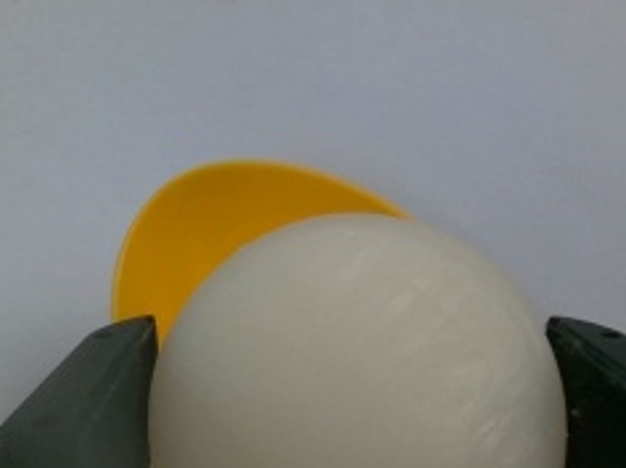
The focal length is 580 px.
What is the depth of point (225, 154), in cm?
20.0
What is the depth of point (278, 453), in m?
0.07
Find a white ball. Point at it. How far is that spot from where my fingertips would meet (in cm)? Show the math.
Where the fingertips would meet: at (345, 350), depth ≈ 11.2 cm
White ball: at (357, 411), depth ≈ 7.4 cm
Ahead = object depth − fingertip depth = 7.4 − 11.2 = -3.8 cm
Right of the fingertips ≈ -0.1 cm
Down from the fingertips ≈ 0.6 cm
Total distance = √(ahead² + right² + down²) = √((-3.8)² + (-0.1)² + 0.6²) = 3.8 cm
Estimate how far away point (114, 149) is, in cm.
20.4
